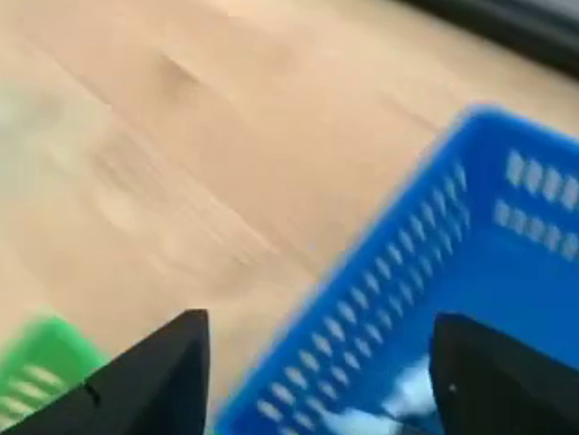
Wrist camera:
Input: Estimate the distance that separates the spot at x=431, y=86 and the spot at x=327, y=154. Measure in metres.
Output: roughly 0.065 m
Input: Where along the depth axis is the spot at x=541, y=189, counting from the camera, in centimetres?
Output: roughly 22.2 cm
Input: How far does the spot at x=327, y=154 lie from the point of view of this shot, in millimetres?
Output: roughly 296 mm
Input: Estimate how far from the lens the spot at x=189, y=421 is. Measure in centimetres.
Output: roughly 8.7 cm
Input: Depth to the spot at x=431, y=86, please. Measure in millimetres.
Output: roughly 308 mm
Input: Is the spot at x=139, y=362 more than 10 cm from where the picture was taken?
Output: no
